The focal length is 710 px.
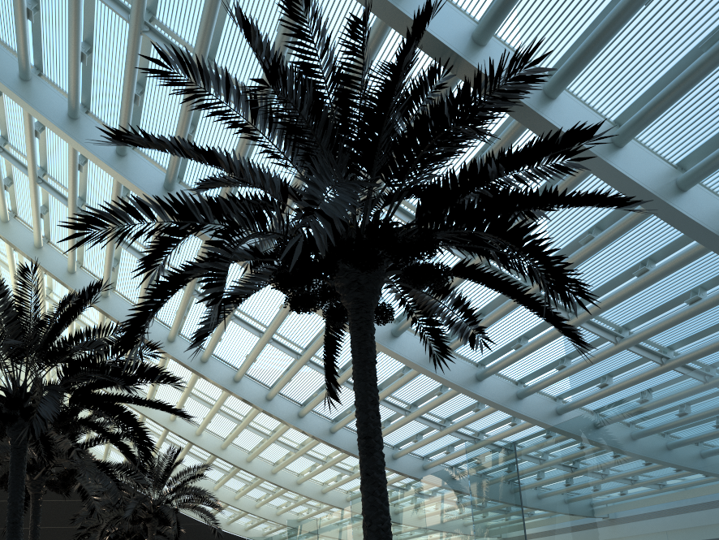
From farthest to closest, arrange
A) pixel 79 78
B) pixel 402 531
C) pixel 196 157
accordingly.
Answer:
pixel 79 78 → pixel 402 531 → pixel 196 157

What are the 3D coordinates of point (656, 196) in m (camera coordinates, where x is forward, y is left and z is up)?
(8.27, -3.36, 0.81)

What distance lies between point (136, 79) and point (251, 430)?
1222 centimetres

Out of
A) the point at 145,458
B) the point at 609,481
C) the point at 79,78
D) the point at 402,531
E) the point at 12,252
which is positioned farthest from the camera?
the point at 12,252

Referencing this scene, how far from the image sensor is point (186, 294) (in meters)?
15.6

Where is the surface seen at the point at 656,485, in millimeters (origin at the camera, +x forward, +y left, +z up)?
(4590, -2015, -1437)

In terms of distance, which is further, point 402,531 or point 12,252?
point 12,252

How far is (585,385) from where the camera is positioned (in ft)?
44.5

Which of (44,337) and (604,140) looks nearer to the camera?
(604,140)

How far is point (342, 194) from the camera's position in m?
5.36

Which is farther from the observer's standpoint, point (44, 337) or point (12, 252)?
point (12, 252)

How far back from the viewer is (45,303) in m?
20.7

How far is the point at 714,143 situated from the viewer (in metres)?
8.33

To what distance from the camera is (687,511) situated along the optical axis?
4309 mm

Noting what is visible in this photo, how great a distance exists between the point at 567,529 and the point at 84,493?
14767mm

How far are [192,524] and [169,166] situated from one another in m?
26.1

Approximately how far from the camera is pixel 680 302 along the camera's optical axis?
1068cm

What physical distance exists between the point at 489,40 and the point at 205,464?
70.0 ft

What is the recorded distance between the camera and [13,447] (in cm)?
1031

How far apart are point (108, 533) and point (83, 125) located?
796 inches

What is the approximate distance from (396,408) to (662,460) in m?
11.9

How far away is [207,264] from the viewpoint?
5241 mm

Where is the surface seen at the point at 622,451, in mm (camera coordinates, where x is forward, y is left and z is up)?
(4931, -1902, -1293)
